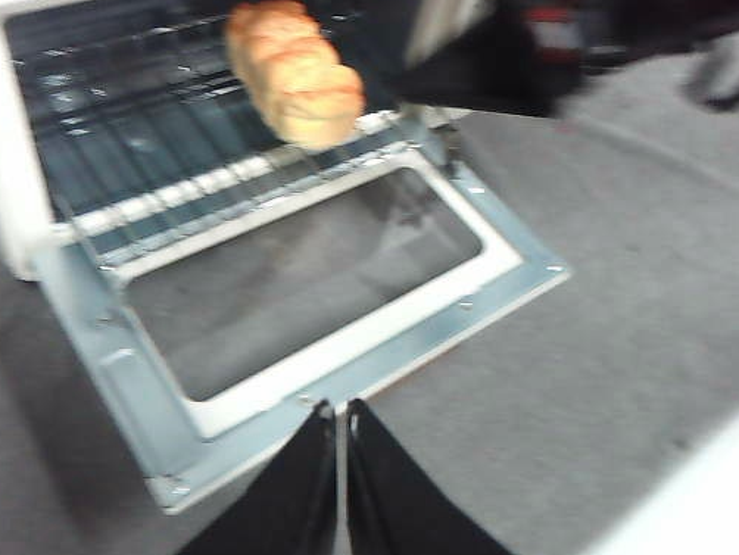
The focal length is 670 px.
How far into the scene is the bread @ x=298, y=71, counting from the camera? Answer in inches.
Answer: 15.6 in.
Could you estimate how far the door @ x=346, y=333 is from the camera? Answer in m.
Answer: 0.383 m.
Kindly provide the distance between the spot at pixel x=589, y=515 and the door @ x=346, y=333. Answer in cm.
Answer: 17.5 cm.
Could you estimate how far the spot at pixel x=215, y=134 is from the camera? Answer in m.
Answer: 0.461 m.
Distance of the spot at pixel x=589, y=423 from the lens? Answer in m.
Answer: 0.432 m.
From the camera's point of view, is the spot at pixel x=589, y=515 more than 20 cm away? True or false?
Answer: True.
